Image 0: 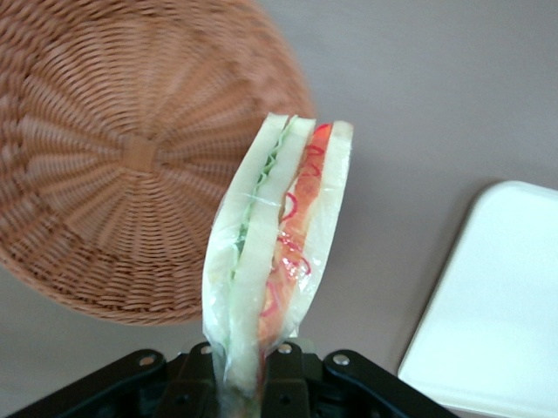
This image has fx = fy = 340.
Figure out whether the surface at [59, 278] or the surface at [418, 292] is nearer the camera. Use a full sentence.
In the depth comparison of the surface at [418, 292] and the surface at [59, 278], the closer one is the surface at [59, 278].
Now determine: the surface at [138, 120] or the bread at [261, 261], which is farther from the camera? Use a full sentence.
Between the surface at [138, 120] and the bread at [261, 261], the object deeper in the scene is the surface at [138, 120].
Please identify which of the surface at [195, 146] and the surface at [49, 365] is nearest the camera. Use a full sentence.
The surface at [195, 146] and the surface at [49, 365] differ in depth, and the closer of them is the surface at [195, 146].
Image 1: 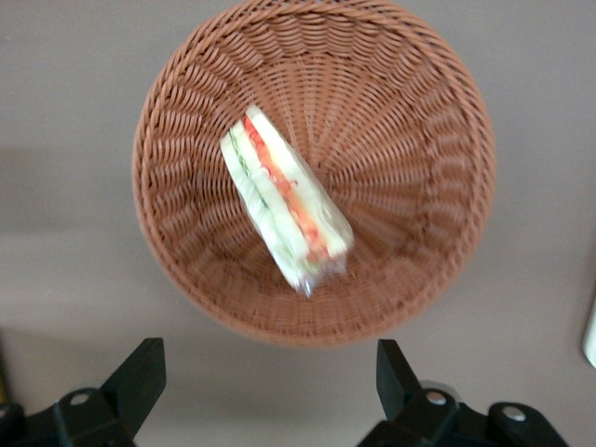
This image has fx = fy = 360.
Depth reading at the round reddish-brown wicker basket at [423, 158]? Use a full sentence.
Relative to the camera, the round reddish-brown wicker basket at [423, 158] sits at a depth of 32.8 cm.
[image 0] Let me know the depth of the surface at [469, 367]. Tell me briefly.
The surface at [469, 367] sits 38.3 cm from the camera.
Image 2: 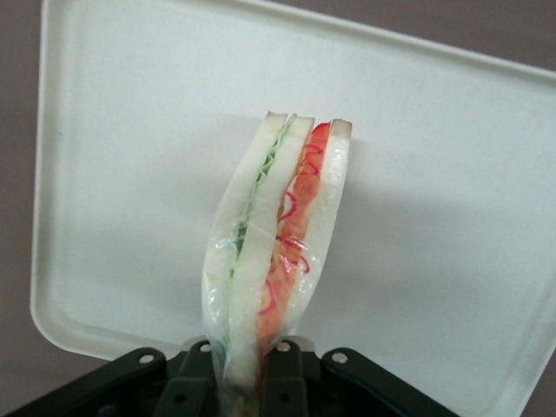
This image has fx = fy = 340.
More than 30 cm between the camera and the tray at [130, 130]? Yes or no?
no
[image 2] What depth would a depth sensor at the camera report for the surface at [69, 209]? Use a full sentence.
The surface at [69, 209] appears at a camera distance of 24.0 cm.
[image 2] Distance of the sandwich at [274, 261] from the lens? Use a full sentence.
The z-distance from the camera to the sandwich at [274, 261] is 12.8 cm.
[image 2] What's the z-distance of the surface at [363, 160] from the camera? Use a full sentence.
The range from the camera to the surface at [363, 160] is 22.1 cm.
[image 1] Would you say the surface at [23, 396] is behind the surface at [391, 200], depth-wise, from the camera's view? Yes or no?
yes
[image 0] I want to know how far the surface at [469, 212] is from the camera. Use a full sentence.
From the lens, the surface at [469, 212] is about 32.4 cm away.
